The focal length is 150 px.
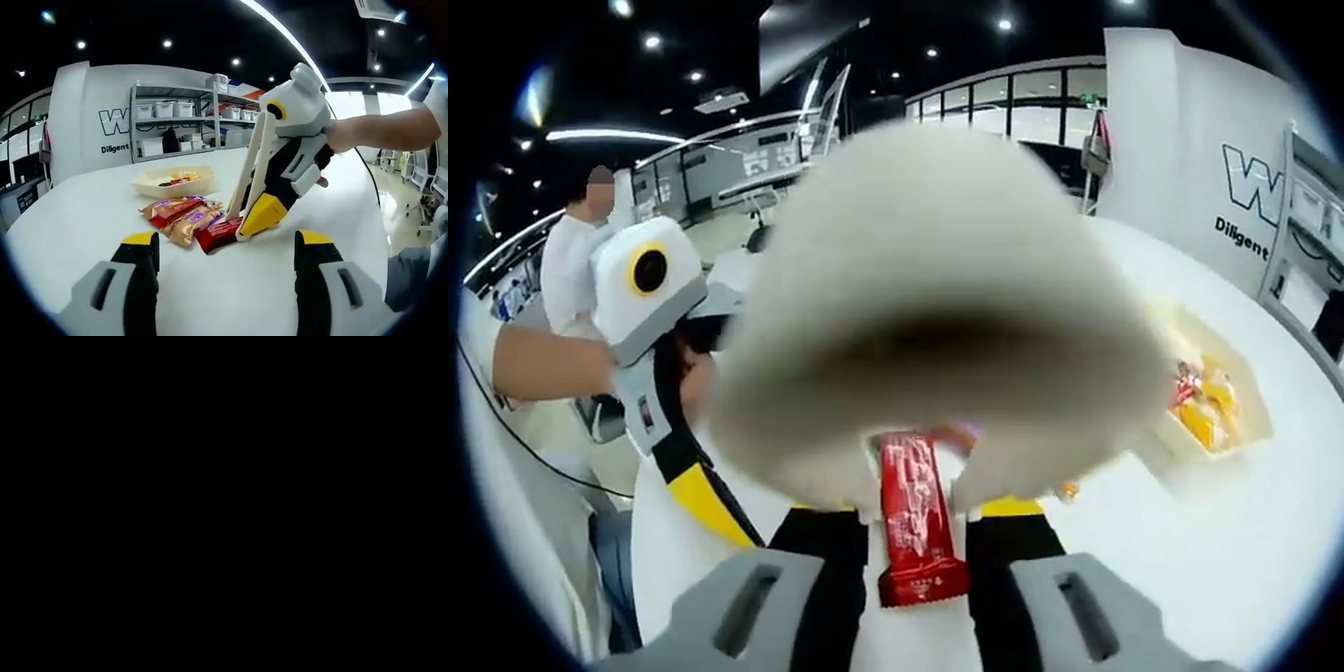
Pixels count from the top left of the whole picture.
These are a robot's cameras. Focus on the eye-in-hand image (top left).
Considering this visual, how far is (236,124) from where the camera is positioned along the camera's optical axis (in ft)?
11.033

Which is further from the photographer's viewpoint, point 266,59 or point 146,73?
point 266,59

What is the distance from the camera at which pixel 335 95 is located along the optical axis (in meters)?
3.469

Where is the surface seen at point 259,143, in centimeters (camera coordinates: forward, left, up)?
(16.0, -3.6, 2.7)

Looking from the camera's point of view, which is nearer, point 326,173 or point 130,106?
point 326,173

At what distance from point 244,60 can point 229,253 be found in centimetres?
405.4

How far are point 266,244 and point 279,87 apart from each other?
0.572ft

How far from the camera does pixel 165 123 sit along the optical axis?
2379 mm

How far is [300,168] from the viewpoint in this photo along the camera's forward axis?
132 mm

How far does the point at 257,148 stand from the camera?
0.162m

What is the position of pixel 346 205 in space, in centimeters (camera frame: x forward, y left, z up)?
(18.0, -19.9, -6.3)

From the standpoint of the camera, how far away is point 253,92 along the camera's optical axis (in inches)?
152.34

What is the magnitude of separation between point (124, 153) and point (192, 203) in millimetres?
2603

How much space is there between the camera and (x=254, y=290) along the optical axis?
3.28 inches

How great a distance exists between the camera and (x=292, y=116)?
14.1cm

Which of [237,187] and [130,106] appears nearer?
[237,187]

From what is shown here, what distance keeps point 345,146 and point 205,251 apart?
22.7 cm
